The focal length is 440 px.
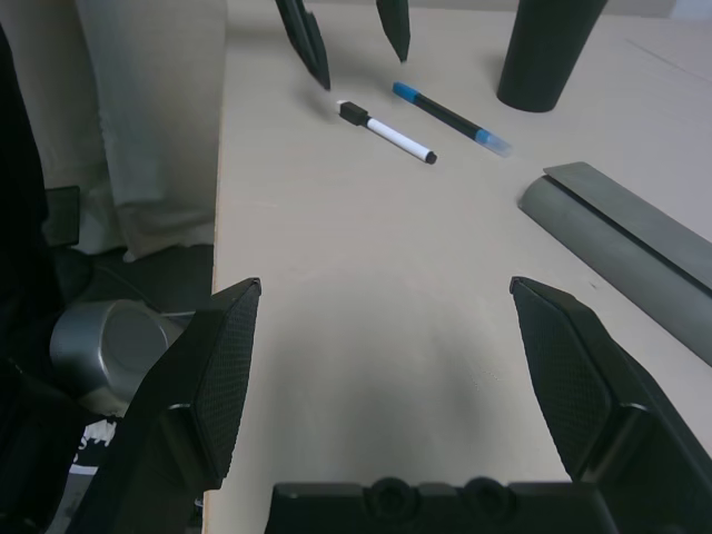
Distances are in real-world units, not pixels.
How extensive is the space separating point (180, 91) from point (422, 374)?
1059mm

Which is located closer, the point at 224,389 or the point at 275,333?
the point at 224,389

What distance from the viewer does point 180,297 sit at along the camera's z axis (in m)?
1.255

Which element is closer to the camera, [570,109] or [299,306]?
[299,306]

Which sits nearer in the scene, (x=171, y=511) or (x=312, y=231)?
(x=171, y=511)

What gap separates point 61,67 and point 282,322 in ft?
3.483

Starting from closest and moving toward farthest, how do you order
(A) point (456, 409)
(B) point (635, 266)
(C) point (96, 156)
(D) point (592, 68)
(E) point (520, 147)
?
(A) point (456, 409) < (B) point (635, 266) < (E) point (520, 147) < (D) point (592, 68) < (C) point (96, 156)

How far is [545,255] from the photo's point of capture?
296 mm

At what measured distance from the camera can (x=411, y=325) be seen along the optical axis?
246 millimetres

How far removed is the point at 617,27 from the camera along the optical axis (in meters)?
0.727

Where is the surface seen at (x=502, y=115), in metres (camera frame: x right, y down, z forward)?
(0.153, -0.153, 0.443)

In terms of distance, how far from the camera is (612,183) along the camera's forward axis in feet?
0.997

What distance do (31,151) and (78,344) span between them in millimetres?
325

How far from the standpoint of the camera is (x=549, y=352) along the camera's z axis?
0.103 m

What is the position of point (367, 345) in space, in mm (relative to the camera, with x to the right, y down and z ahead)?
(9, 42, 235)

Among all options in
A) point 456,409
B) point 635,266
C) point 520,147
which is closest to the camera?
point 456,409

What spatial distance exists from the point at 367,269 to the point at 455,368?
0.081 meters

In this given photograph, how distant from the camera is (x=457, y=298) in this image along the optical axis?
0.862ft

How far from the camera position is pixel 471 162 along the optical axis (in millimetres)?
372

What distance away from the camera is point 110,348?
0.358m

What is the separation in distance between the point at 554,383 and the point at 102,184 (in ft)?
4.337

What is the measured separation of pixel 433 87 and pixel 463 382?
1.186 feet

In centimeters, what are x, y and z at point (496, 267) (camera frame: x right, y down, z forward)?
(9.4, 0.0, 28.4)
